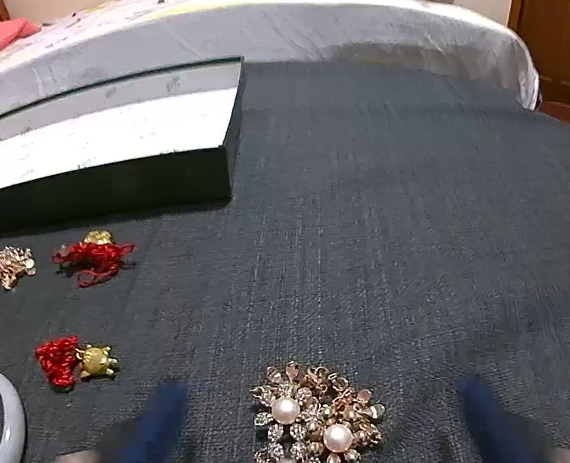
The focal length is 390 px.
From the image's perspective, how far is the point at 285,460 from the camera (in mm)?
111

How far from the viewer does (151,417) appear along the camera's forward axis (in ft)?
0.284

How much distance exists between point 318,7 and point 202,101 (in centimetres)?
27.1

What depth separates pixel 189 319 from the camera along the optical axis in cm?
16.5

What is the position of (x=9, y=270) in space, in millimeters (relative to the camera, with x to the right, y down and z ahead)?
(-171, 17, 194)

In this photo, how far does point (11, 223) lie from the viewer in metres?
0.226

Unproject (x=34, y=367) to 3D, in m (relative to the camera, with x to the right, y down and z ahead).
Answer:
(-0.121, 0.059, 0.147)

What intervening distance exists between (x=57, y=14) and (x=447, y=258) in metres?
2.389

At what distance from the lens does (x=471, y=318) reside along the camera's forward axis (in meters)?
0.154

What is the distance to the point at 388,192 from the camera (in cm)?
23.0

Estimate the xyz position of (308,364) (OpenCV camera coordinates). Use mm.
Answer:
(9, 51, 144)

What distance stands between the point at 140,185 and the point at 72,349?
106 millimetres

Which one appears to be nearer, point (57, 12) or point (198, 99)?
point (198, 99)

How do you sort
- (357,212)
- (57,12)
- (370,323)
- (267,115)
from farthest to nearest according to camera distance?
(57,12)
(267,115)
(357,212)
(370,323)

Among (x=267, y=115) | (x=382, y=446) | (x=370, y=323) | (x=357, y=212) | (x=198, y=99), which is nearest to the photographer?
(x=382, y=446)

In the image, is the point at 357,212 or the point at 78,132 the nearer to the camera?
the point at 357,212

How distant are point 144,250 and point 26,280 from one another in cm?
8.0

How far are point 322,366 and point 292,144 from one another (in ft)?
0.602

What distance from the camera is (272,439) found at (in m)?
0.115

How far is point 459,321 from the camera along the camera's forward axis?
153 mm

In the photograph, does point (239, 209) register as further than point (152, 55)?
No

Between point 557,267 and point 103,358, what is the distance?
0.759 feet

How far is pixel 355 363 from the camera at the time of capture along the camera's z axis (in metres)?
0.142
